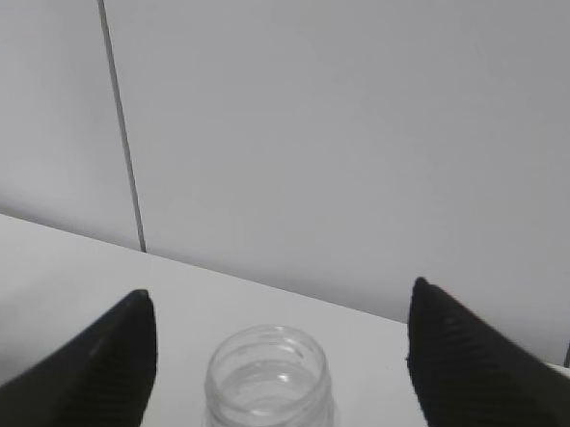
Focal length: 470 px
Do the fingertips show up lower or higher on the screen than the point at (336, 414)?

higher

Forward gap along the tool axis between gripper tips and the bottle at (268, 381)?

159 mm

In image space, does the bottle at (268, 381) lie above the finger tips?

no

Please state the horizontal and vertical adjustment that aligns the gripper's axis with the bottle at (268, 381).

7 mm to the left, then 176 mm down

